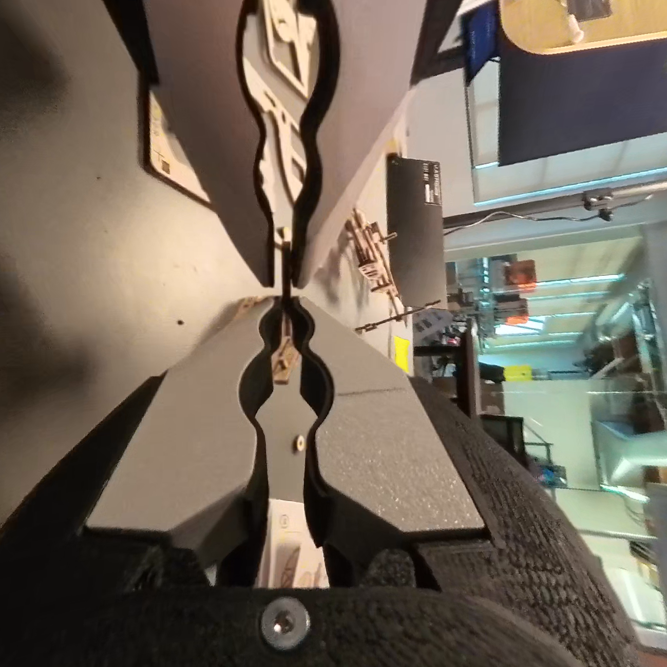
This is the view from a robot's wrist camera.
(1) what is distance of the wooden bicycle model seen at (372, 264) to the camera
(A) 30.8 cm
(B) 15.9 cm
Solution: (A)
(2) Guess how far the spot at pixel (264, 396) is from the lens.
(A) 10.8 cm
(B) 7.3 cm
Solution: (A)
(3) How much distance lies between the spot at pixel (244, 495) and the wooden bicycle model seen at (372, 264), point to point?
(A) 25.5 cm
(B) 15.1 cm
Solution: (A)
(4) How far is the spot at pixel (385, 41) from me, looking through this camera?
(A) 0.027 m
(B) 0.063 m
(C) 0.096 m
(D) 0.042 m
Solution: (C)
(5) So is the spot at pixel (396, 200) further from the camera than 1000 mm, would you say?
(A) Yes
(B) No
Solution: (B)
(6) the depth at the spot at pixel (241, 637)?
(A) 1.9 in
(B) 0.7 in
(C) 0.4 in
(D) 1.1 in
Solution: (A)
